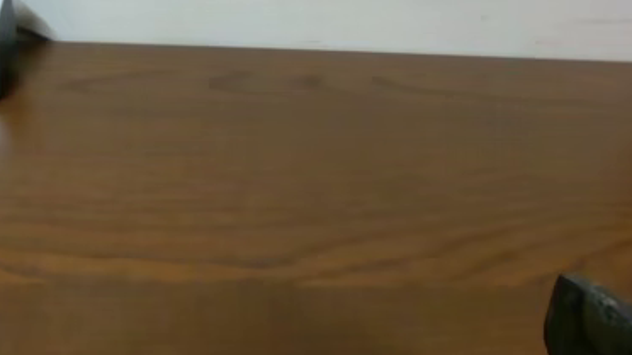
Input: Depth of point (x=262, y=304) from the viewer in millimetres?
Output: 314 millimeters
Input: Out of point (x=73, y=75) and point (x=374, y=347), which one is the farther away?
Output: Point (x=73, y=75)
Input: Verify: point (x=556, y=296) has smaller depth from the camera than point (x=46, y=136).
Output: Yep
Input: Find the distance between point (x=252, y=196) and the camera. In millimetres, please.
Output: 389 millimeters
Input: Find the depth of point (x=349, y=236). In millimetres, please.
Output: 369 millimeters
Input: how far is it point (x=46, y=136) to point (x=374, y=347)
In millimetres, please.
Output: 295 millimeters
